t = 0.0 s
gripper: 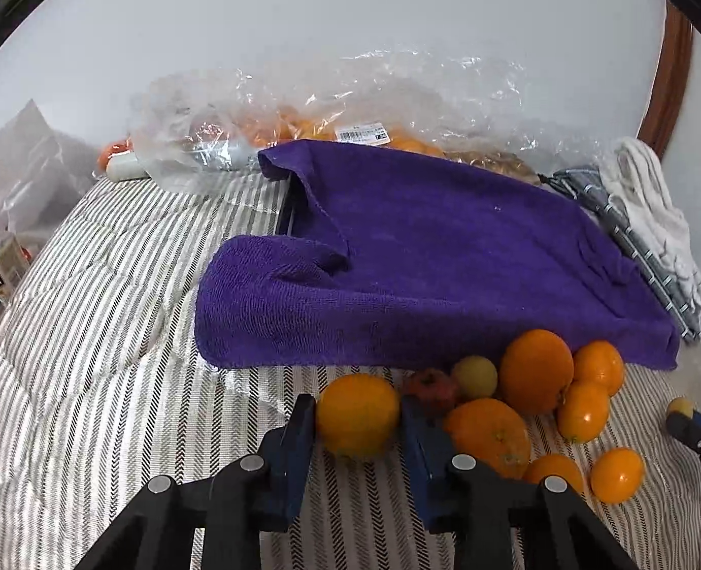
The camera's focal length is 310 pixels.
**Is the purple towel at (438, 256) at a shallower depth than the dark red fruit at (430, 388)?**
no

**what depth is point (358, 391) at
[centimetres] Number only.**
10.3

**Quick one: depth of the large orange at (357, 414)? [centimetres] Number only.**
9.7

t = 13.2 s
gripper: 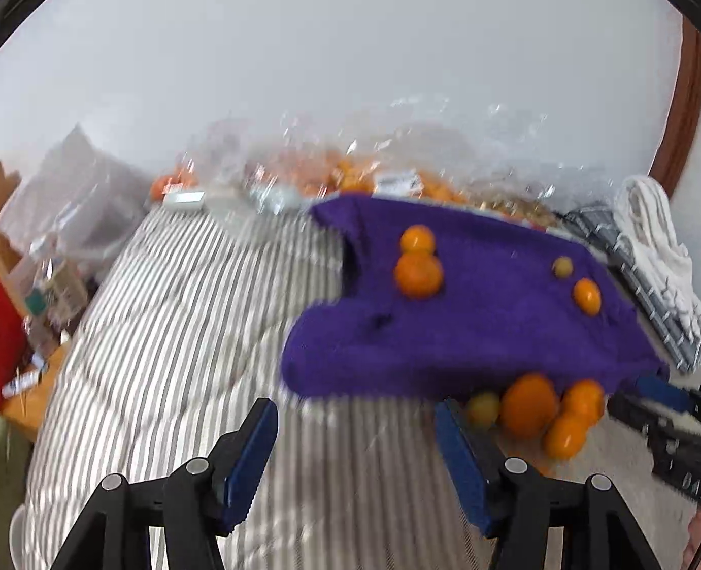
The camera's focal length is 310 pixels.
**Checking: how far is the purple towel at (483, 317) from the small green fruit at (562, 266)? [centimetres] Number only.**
15.5

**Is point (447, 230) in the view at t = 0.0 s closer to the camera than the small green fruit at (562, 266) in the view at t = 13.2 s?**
yes

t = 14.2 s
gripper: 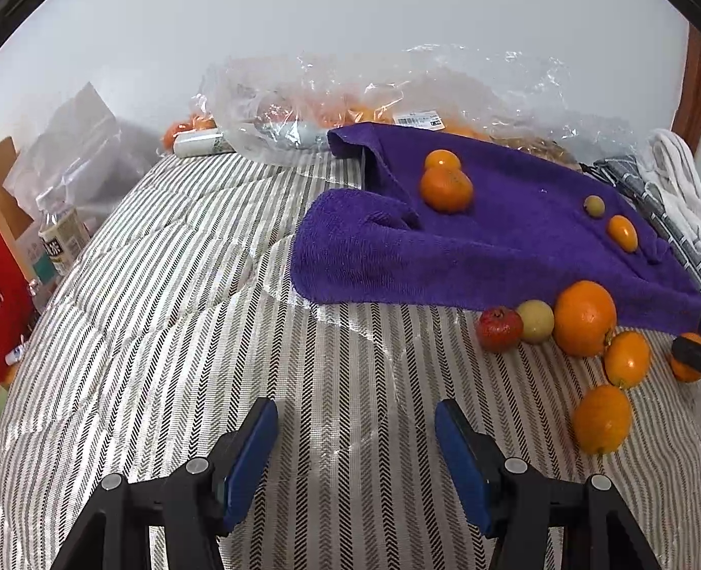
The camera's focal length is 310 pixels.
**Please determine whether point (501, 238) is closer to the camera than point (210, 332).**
no

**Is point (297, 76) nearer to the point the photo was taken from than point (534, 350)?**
no

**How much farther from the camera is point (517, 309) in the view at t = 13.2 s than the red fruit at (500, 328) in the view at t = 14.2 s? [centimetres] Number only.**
13.0

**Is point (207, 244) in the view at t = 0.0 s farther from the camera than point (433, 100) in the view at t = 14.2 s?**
no

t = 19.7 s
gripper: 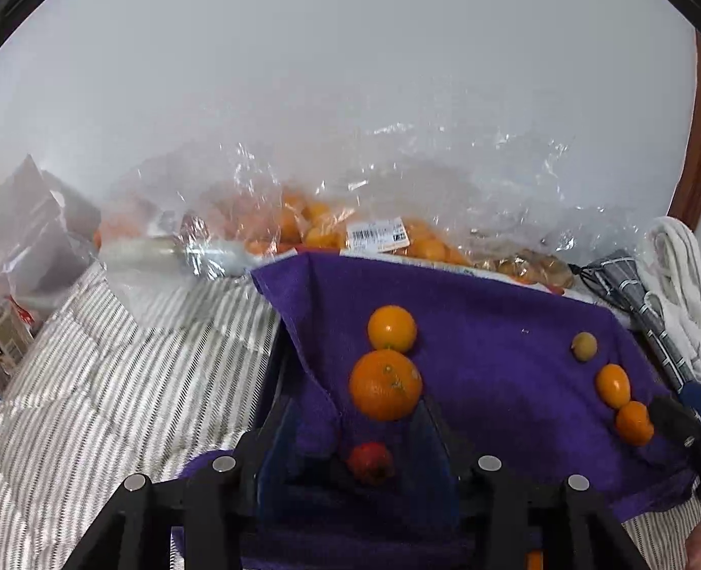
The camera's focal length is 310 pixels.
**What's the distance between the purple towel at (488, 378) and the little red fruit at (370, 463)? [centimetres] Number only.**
11.8

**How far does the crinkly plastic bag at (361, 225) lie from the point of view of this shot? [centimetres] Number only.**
30.5

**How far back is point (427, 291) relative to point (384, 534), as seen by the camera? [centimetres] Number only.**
13.8

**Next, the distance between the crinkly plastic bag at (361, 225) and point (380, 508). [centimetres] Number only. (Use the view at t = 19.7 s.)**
24.7

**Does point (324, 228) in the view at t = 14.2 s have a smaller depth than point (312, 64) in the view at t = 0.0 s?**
yes

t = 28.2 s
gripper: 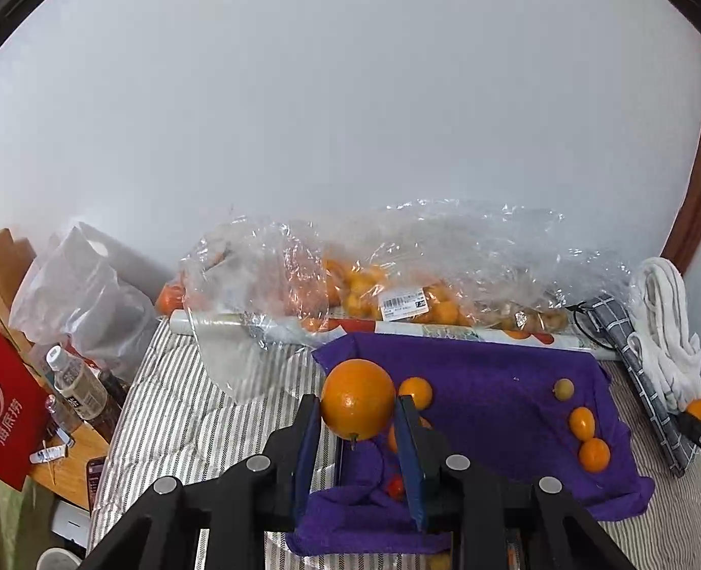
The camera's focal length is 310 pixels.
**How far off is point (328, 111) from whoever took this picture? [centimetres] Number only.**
33.6

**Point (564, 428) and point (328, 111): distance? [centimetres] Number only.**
45.8

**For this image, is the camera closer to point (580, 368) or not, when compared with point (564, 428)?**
no

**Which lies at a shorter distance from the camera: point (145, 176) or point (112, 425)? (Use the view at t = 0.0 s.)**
point (112, 425)

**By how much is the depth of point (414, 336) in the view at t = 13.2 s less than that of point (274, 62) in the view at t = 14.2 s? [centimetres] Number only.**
8.0

